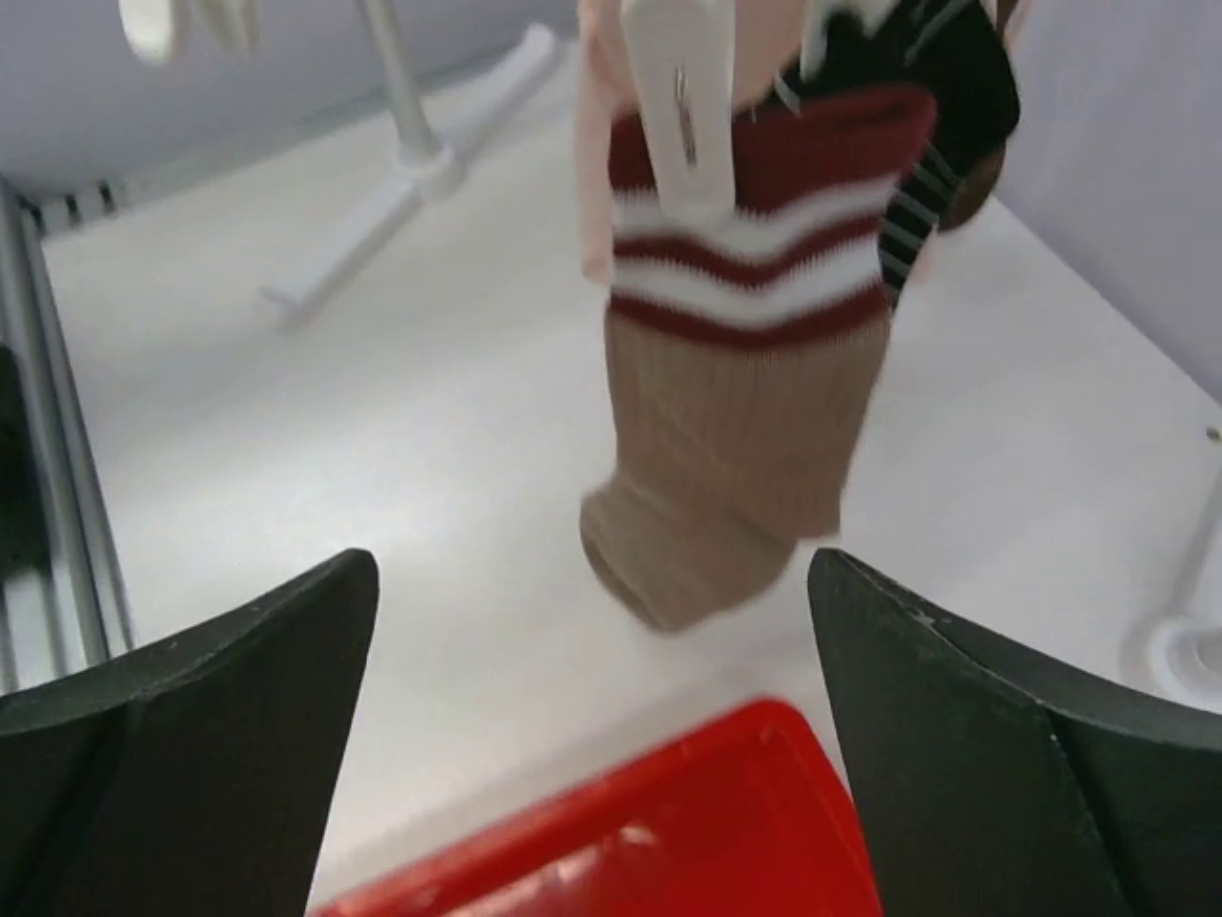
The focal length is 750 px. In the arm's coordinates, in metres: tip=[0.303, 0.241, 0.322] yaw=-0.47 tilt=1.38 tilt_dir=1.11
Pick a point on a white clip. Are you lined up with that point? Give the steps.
White clip: pixel (697, 161)
Where the gripper would land, going straight down: (604, 765)
Offset right in the picture ≈ 0.020 m
Offset up in the picture ≈ 0.069 m
Picture right, in the arm's axes = (cos(yaw), sin(yaw)) = (cos(-0.47), sin(-0.47)) = (0.892, -0.453)
Picture up, in the arm's axes = (-sin(yaw), cos(yaw)) = (0.453, 0.892)
Move = offset right · picture right + offset up · picture up = 0.020 · (0.892, -0.453) + 0.069 · (0.453, 0.892) = (0.049, 0.052) m
Target = tip + move = (0.303, 0.241) + (0.049, 0.052) = (0.352, 0.293) m
Distance to move = √(0.049² + 0.052²) = 0.071 m
Lined up (within 0.02 m)? 0.071 ≥ 0.02, so no
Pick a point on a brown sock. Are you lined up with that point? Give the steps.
Brown sock: pixel (749, 325)
Where the gripper would land, going straight down: (604, 765)
Offset right in the picture ≈ 0.037 m
Offset up in the picture ≈ 0.062 m
Picture right, in the arm's axes = (cos(yaw), sin(yaw)) = (cos(-0.47), sin(-0.47)) = (0.892, -0.453)
Picture up, in the arm's axes = (-sin(yaw), cos(yaw)) = (0.453, 0.892)
Move = offset right · picture right + offset up · picture up = 0.037 · (0.892, -0.453) + 0.062 · (0.453, 0.892) = (0.061, 0.039) m
Target = tip + move = (0.303, 0.241) + (0.061, 0.039) = (0.364, 0.280) m
Distance to move = √(0.061² + 0.039²) = 0.072 m
Lined up (within 0.02 m)? 0.072 ≥ 0.02, so no
